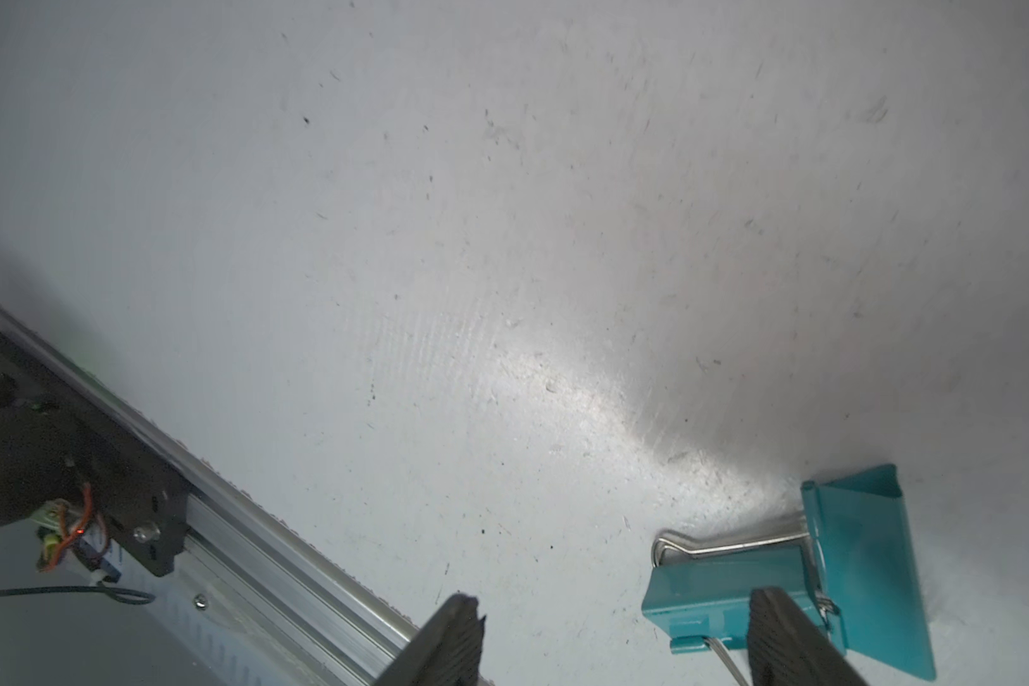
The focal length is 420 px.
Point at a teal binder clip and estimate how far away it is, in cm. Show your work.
Location: (841, 559)
Edge pixels: (652, 622), (915, 571)
Span in pixels = √((915 − 652)² + (622 − 571)²) = 268 px
Actual span ≈ 7.3 cm
Distance from the camera = focal length × actual span ÷ span in pixels = 420 × 7.3 ÷ 268 = 11.4 cm
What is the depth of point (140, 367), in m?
0.226
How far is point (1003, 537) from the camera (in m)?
0.111
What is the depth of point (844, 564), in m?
0.115
